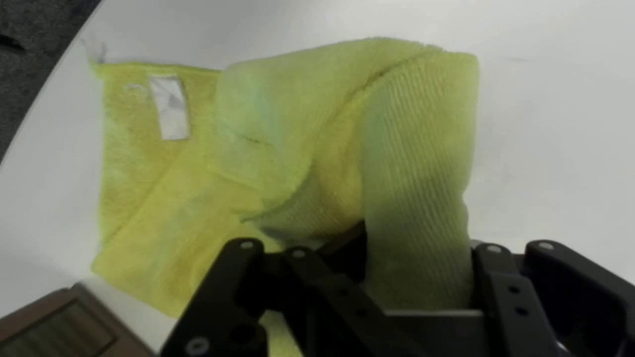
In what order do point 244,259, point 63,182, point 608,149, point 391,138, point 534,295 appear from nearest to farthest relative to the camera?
point 534,295 < point 244,259 < point 391,138 < point 608,149 < point 63,182

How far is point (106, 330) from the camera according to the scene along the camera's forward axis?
0.756 ft

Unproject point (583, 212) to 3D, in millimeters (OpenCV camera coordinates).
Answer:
(144, 18, 199)

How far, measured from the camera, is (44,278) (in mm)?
247

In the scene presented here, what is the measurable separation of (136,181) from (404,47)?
173 mm

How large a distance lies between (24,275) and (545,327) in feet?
0.998

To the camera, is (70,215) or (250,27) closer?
(250,27)

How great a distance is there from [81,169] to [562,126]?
285mm

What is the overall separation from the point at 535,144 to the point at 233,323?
18.4cm

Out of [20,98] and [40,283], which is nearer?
[40,283]

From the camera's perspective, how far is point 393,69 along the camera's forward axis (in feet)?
0.462

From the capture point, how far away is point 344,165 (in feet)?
0.494

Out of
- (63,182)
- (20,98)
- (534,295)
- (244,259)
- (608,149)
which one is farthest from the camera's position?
(20,98)

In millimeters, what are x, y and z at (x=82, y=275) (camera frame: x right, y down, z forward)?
(-158, 63, 243)

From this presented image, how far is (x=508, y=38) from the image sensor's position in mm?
192

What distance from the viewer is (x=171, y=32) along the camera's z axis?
0.212 meters

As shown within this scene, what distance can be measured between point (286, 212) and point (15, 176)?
20.1 cm

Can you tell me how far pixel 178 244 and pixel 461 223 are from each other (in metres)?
0.159

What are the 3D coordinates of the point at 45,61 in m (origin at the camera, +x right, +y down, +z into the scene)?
(-0.740, -0.324, 0.986)

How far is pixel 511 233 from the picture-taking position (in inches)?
8.05

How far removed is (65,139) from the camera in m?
0.229

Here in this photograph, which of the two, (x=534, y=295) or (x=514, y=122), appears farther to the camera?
(x=514, y=122)

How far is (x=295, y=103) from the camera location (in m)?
0.155
